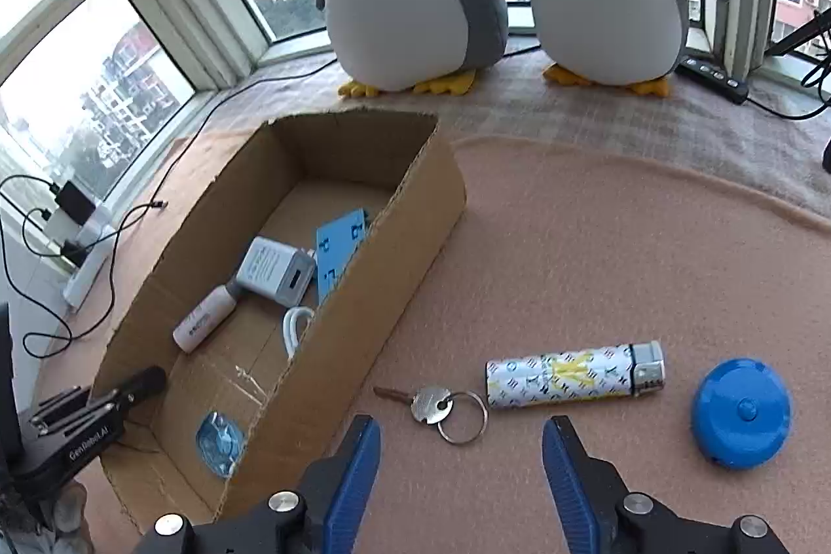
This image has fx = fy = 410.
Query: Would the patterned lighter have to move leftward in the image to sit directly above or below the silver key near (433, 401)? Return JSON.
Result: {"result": "yes"}
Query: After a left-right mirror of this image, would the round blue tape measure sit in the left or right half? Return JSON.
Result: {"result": "left"}
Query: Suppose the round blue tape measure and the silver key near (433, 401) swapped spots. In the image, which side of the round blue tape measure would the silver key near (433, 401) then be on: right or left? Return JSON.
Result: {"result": "right"}
